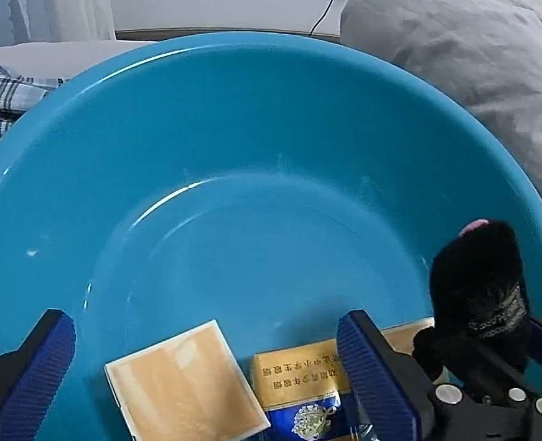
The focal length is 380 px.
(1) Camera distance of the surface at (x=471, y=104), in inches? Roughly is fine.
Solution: 11 in
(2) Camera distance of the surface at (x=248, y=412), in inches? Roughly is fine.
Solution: 6 in
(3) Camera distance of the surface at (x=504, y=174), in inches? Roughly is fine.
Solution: 9 in
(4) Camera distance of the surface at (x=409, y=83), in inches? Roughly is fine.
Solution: 10 in
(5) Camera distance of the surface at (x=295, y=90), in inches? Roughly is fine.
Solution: 10 in
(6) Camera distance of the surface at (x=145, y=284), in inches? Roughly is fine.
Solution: 9 in
